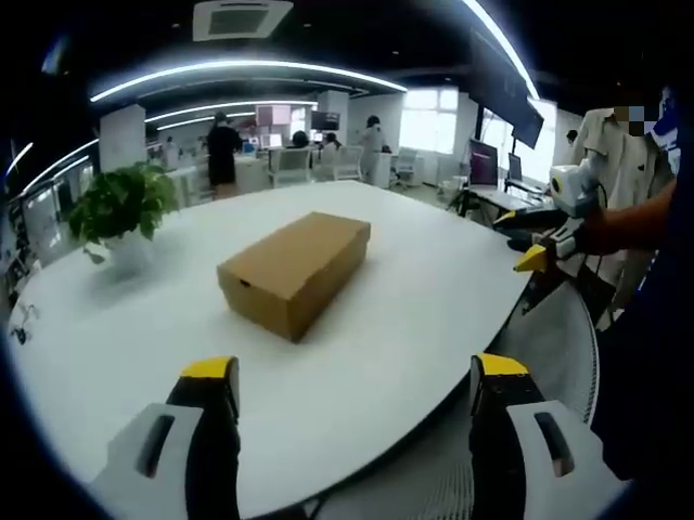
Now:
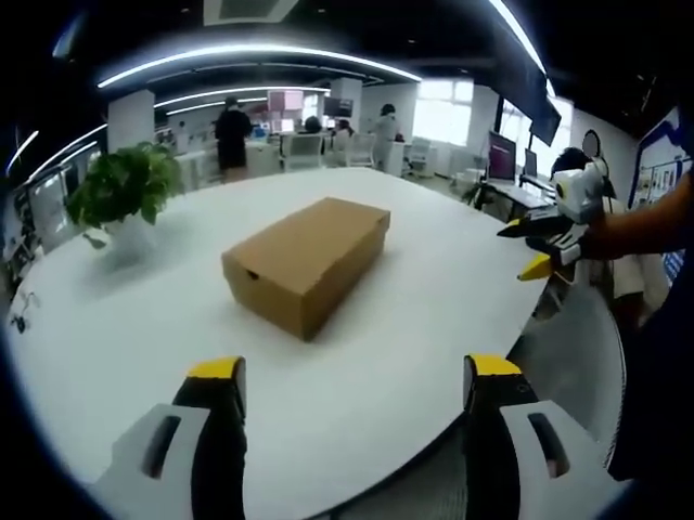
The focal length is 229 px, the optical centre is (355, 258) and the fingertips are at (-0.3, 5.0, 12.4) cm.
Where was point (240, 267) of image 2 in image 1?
[233, 276]
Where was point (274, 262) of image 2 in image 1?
[264, 272]
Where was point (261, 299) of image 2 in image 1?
[253, 305]
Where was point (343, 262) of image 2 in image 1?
[326, 270]
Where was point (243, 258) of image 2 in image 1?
[236, 269]
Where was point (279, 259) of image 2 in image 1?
[268, 269]
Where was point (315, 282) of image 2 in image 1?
[299, 288]
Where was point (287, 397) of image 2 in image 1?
[278, 393]
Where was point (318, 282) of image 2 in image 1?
[302, 288]
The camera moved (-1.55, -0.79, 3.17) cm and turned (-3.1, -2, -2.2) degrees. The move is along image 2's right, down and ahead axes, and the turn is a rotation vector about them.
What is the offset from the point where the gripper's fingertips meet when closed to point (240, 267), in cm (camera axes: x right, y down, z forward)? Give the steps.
In image 1: (233, 276)
Lens distortion: small
Without the rotation = (233, 276) rotated by (3.1, 2, 2.2) degrees = (243, 259)
Parallax in y = 259 - 267 = -8 px, too small to triangulate
Depth ≈ 27.8 cm
Right of the camera ≈ -15.3 cm
Down from the camera ≈ 1.2 cm
Offset = (right, down, depth) - fingertips = (-15.3, 1.2, 27.8) - (-0.3, 5.0, 12.4) = (-15.0, -3.8, 15.4) cm
Between the fingers? no
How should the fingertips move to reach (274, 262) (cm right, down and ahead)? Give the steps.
In image 1: (264, 272)
Lens distortion: small
Without the rotation = (264, 272) rotated by (3.1, 2, 2.2) degrees = (273, 256)
Parallax in y = 256 - 262 = -6 px, too small to triangulate
Depth ≈ 28.7 cm
Right of the camera ≈ -10.6 cm
Down from the camera ≈ 0.6 cm
Offset = (right, down, depth) - fingertips = (-10.6, 0.6, 28.7) - (-0.3, 5.0, 12.4) = (-10.3, -4.4, 16.3) cm
Between the fingers? no
